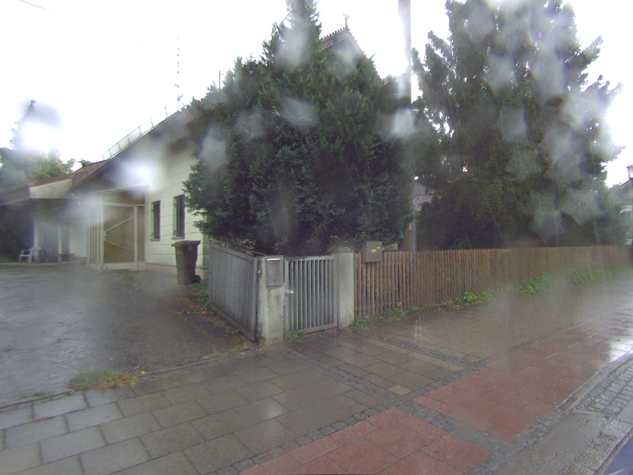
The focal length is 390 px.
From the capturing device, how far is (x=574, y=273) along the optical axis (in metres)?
11.1

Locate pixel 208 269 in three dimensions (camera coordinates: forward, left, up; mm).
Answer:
(6438, 1728, -502)

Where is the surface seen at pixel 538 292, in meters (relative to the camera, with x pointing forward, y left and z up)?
(9.52, -5.52, -1.31)

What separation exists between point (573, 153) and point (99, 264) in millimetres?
14272

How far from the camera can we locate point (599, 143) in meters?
10.1

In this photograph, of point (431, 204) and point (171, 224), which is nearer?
point (171, 224)

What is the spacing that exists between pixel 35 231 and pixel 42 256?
4.82 ft

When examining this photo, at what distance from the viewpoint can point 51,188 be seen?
733 inches

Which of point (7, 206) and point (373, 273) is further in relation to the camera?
point (7, 206)

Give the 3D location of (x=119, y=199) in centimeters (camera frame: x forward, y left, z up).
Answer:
(1253, 610, 114)

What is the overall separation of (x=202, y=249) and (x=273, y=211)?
4325 millimetres

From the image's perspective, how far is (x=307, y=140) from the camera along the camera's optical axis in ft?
17.9

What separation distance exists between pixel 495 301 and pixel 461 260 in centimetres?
131

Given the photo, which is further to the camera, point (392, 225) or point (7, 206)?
point (7, 206)

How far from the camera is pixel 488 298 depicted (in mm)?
8170

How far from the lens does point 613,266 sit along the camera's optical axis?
13647 millimetres

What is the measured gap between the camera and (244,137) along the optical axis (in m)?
5.90

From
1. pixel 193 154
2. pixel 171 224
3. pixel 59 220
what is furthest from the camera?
pixel 59 220

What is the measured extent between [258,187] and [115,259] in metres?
8.66

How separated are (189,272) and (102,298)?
1.83 metres

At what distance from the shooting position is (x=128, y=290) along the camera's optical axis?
791 cm

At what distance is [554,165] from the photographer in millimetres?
11110

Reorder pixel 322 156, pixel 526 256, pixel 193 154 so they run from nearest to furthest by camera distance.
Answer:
pixel 322 156
pixel 193 154
pixel 526 256
